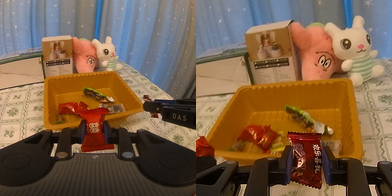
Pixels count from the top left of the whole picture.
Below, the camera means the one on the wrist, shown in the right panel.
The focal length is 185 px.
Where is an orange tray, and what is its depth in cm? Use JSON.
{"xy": [353, 108], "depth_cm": 31.9}
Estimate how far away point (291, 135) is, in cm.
15.1
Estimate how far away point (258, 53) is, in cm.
51.4
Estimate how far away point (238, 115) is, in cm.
40.3
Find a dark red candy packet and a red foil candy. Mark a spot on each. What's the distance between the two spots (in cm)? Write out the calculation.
Dark red candy packet: at (306, 158), depth ≈ 13.8 cm
Red foil candy: at (258, 135), depth ≈ 35.2 cm
Offset across the image ≈ 9.7 cm
Depth offset = 35.2 - 13.8 = 21.4 cm
Straight-line distance = √(offset across the image² + depth offset²) = √(9.7² + 21.4²) = 23.5 cm
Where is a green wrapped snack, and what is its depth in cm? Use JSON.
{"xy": [301, 116], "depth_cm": 37.3}
